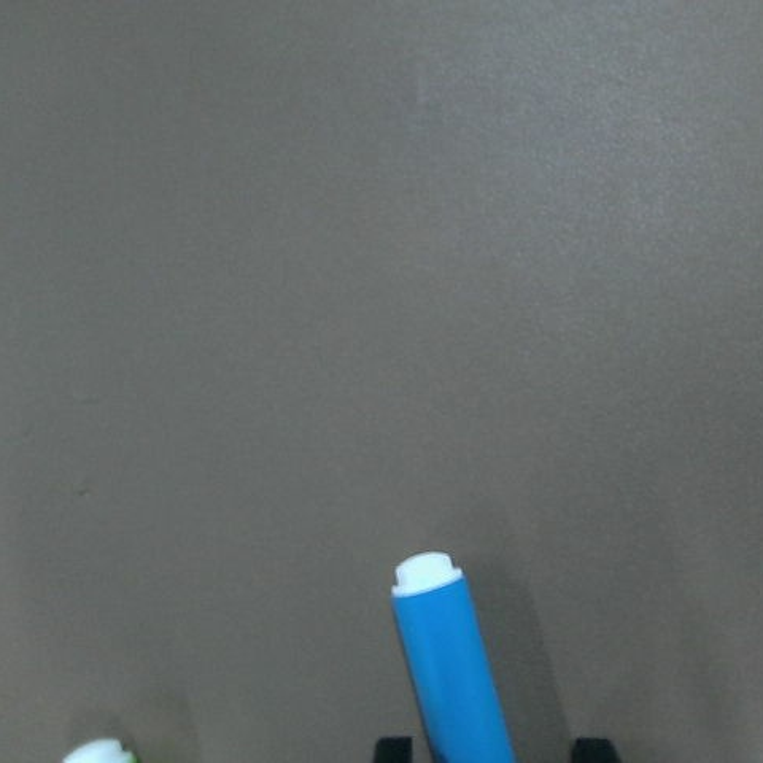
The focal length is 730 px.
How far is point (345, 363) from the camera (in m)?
0.17
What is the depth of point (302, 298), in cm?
17.6
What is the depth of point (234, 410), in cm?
17.4
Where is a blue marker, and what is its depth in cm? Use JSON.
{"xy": [463, 716], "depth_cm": 14.5}
